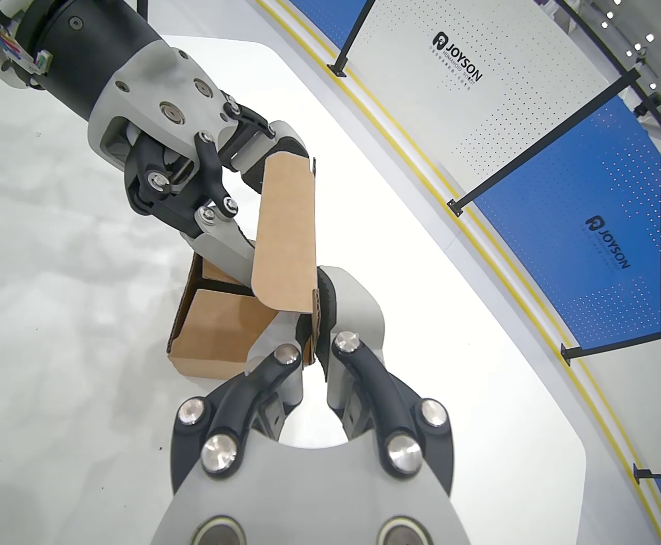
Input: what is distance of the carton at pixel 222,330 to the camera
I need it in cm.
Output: Maybe 13 centimeters.
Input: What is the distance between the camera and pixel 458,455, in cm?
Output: The camera is 29 centimeters from pixel 458,455.
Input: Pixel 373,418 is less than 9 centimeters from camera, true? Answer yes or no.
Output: Yes.
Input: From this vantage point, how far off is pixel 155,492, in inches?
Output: It's roughly 6 inches from the lens.
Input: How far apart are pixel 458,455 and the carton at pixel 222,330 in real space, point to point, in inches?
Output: That's roughly 13 inches.
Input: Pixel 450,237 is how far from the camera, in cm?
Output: I'd say 173 centimeters.
